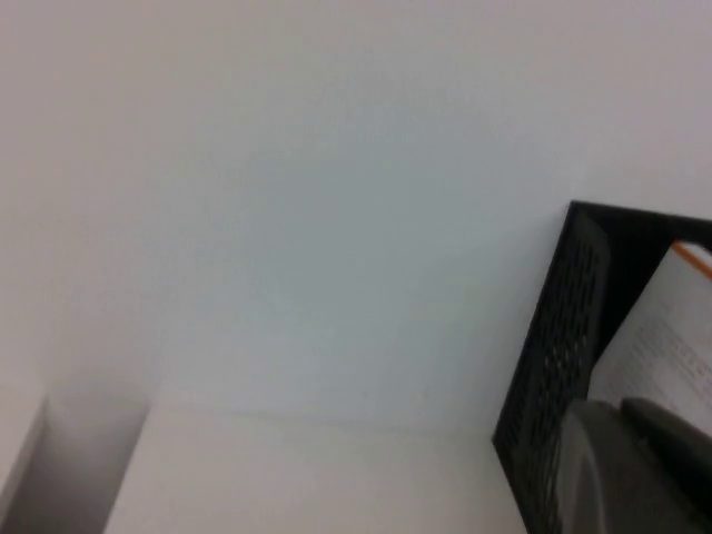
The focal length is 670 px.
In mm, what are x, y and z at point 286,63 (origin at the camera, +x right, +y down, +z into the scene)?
(-50, -162, 516)

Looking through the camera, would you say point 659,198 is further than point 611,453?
Yes

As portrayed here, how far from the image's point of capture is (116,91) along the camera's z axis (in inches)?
20.18

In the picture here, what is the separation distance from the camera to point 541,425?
60.5 centimetres

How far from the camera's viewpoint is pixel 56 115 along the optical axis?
1.692ft

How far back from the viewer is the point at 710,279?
475mm

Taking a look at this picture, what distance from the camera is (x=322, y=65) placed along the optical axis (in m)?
0.519

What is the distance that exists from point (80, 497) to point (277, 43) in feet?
1.613

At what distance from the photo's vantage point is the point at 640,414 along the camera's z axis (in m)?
0.102

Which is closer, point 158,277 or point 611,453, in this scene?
point 611,453

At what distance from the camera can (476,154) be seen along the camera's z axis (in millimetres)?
564

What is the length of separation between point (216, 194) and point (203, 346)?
15.0cm

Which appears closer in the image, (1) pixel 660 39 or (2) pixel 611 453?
(2) pixel 611 453

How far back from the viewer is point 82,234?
22.07 inches

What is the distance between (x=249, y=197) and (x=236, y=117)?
0.067 m

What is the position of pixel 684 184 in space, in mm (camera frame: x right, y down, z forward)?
(290, -80, 591)

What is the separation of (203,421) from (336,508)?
159mm

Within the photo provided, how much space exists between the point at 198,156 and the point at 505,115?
0.252 meters

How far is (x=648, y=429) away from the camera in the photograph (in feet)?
0.315

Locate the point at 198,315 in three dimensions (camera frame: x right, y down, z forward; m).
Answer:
(-0.138, 0.035, 0.605)

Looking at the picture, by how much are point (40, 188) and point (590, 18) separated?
0.455 m
